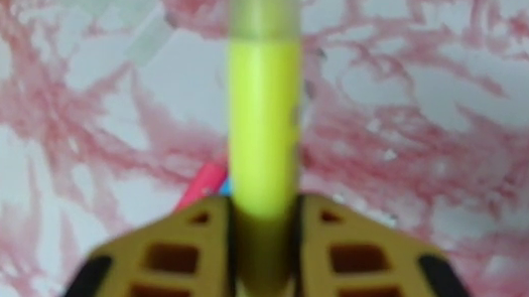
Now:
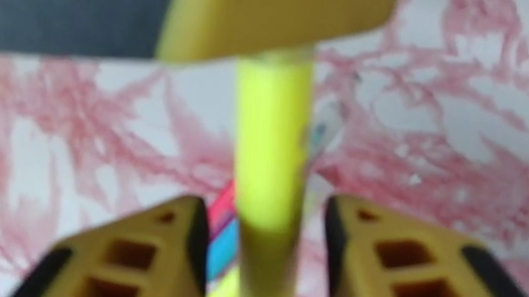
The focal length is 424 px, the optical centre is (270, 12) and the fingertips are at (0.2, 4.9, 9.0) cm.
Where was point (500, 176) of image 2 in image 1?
[480, 145]
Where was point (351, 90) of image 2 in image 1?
[316, 67]
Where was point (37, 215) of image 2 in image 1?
[21, 221]
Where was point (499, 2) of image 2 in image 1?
out of view
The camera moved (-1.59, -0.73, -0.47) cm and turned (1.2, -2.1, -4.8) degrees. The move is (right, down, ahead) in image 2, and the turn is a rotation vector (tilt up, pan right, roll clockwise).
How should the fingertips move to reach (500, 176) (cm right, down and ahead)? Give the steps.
Match in image 1: (480, 145)
Lens distortion: too large to triangulate
Depth ≈ 19.8 cm
Right of the camera ≈ 13.2 cm
Down from the camera ≈ 9.4 cm
Offset = (right, down, depth) − fingertips = (13.2, 9.4, 19.8) − (0.2, 4.9, 9.0) = (13.0, 4.5, 10.8) cm
If I closed now, would that point be between the fingertips? no
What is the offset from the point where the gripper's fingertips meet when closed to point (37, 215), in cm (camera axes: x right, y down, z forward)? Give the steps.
Match in image 1: (21, 221)
Lens distortion: too large to triangulate
Depth ≈ 25.3 cm
Right of the camera ≈ -17.7 cm
Down from the camera ≈ 15.5 cm
Offset = (right, down, depth) − fingertips = (-17.7, 15.5, 25.3) − (0.2, 4.9, 9.0) = (-17.9, 10.6, 16.3) cm
If I closed now, would that point be between the fingertips? no
